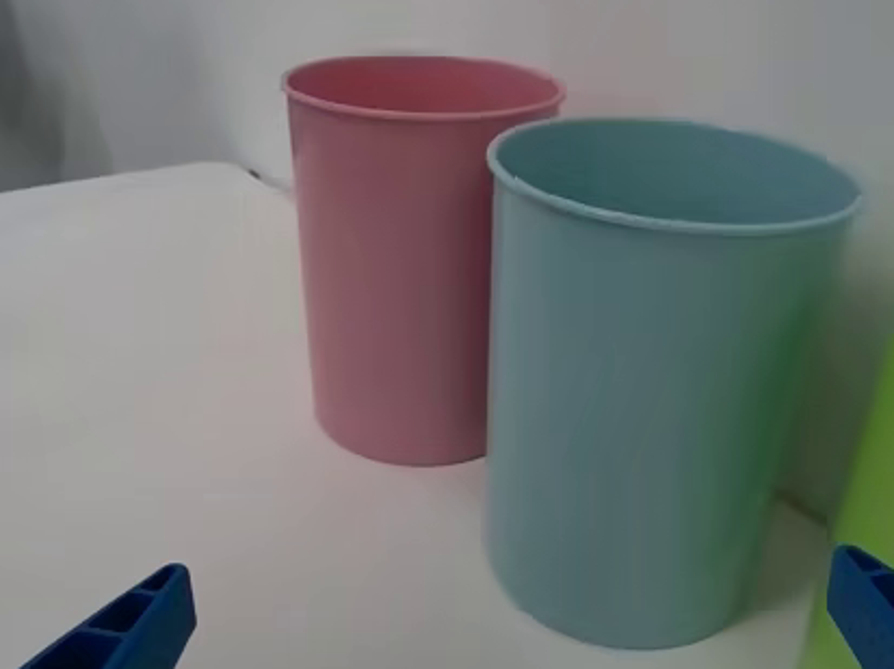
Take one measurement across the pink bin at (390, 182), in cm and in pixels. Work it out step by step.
Real span ≈ 26.3 cm
Opposite edges: (407, 462), (425, 57)
Apparent span = √((425 - 407)² + (462 - 57)²) = 405 px
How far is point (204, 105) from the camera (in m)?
1.070
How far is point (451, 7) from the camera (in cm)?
65.2
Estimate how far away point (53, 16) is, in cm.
149.1
